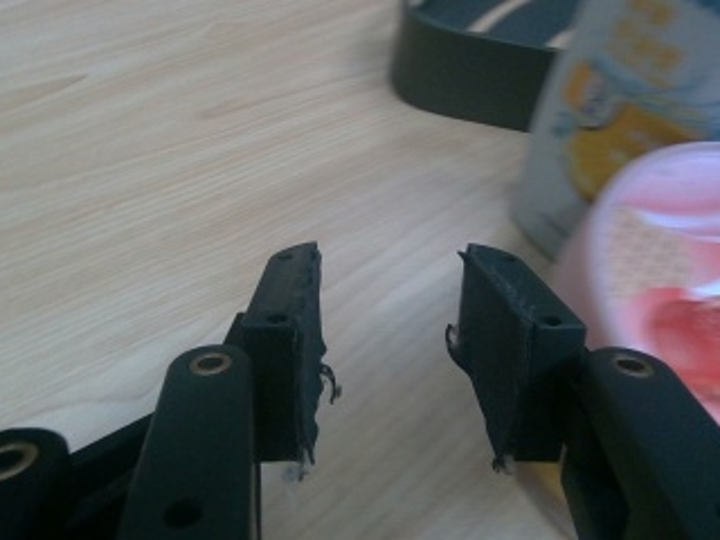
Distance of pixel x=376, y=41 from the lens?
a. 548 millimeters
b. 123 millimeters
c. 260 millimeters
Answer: c.
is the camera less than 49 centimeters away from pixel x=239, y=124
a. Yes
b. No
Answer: a.
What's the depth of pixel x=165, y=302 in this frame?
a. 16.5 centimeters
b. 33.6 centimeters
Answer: a.
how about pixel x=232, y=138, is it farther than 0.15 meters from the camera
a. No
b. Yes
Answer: b.
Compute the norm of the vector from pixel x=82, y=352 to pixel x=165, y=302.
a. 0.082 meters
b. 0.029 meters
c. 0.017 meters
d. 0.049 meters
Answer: b.
